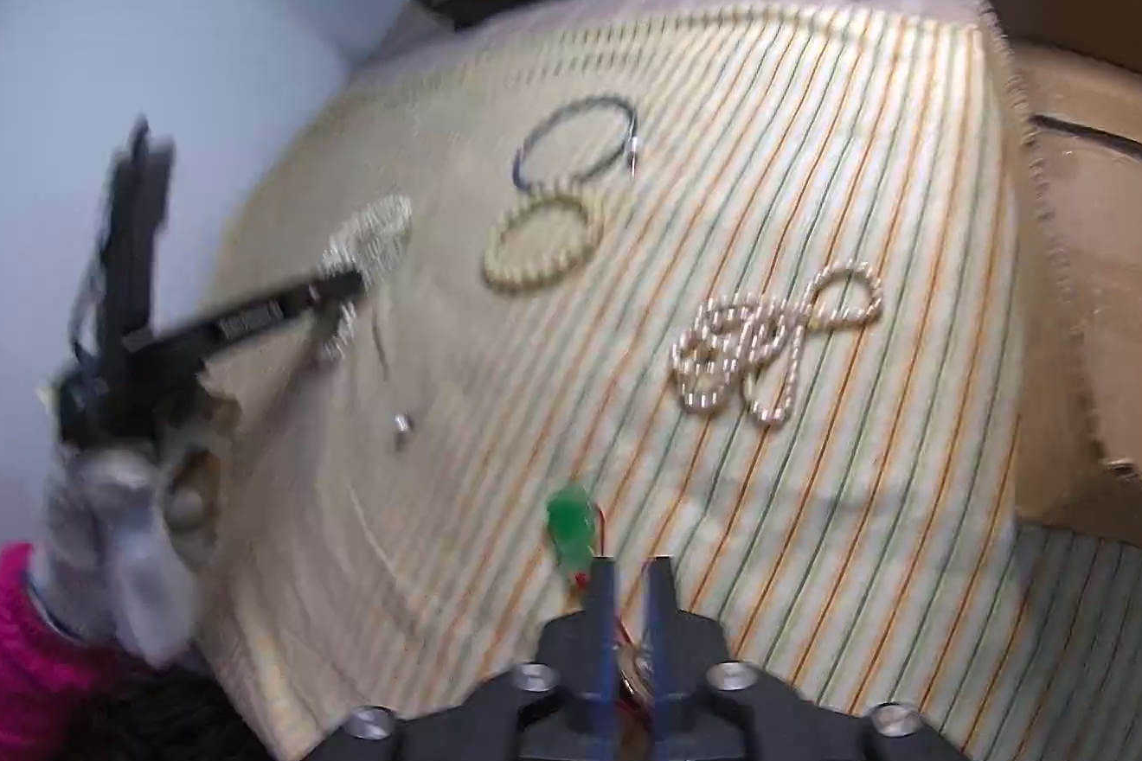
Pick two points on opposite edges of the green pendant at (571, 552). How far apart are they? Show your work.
True size ~ 3.5 cm
Edge pixels: (571, 484), (571, 590)
Apparent size = 590 - 484 = 106 px
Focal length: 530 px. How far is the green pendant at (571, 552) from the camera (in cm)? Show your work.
Depth = focal length * true size / apparent size = 530 * 3.5 / 106 = 17.5 cm
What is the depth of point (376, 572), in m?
0.203
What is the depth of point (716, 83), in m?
0.217
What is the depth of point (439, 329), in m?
0.232
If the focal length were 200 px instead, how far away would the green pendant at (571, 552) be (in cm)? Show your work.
Depth = focal length * true size / apparent size = 200 * 3.5 / 106 = 6.6 cm
